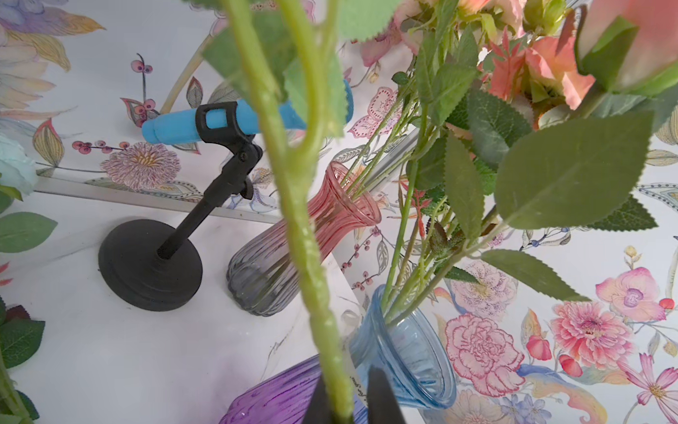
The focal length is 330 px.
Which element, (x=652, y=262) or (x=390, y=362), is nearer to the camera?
(x=390, y=362)

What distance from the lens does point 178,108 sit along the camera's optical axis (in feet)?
1.330

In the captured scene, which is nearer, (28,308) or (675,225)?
(28,308)

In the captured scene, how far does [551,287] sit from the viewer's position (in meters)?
0.170

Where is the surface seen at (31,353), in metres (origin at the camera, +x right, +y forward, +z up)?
(-0.234, 0.265, -0.101)

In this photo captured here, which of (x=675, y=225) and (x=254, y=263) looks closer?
(x=254, y=263)

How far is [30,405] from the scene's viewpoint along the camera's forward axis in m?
0.250

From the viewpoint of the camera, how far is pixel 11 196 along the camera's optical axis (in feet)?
0.889

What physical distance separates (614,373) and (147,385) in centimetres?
70.1

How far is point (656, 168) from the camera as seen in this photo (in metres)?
0.549

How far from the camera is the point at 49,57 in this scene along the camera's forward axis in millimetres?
305

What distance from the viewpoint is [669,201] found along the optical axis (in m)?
0.535

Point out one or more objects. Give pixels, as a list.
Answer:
- long leafy green flower stem [310,242]

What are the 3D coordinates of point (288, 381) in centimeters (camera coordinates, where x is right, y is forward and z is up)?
(-4.5, 30.6, -14.3)

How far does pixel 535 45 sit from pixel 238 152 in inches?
10.48

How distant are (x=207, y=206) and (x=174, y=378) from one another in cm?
16.3

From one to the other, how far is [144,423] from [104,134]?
28.6 centimetres

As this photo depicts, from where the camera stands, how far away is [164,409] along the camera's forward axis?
316mm
